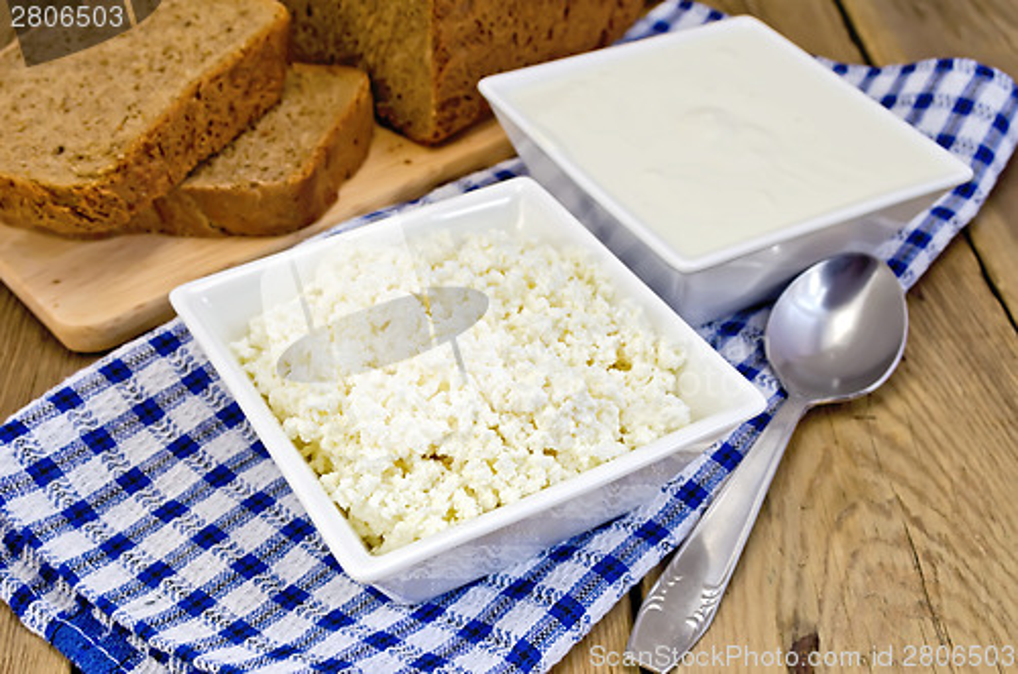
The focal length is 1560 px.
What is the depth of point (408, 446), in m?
0.380
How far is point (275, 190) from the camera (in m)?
0.492
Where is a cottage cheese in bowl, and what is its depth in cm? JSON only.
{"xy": [479, 410], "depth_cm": 38.7}
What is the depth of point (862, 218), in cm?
46.1
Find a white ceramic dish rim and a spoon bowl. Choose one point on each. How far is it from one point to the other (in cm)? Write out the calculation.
White ceramic dish rim: at (489, 520), depth ≈ 36.9 cm
Spoon bowl: at (837, 328), depth ≈ 46.1 cm
Difference across the image ≈ 11.1 cm
Depth difference = 46.1 − 36.9 = 9.2 cm
Straight-line distance = √(difference across the image² + depth difference²) = √(11.1² + 9.2²) = 14.4 cm
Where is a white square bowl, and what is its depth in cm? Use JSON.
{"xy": [514, 520], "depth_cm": 37.2}
